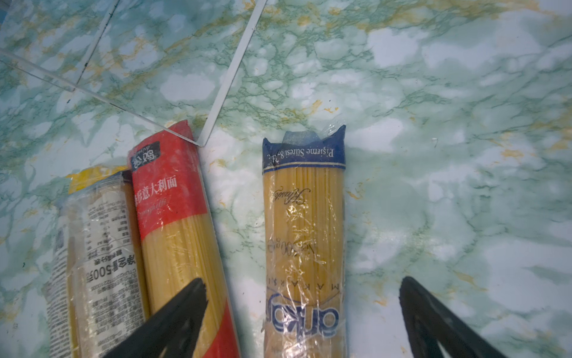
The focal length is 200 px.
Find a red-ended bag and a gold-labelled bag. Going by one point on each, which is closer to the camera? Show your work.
Red-ended bag: at (174, 217), depth ≈ 18.1 cm
Gold-labelled bag: at (304, 217), depth ≈ 14.8 cm
Compare the depths: 14.8 < 18.1
Answer: gold-labelled bag
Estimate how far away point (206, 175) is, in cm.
22.0
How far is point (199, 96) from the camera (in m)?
0.25
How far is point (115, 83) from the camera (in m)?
0.29
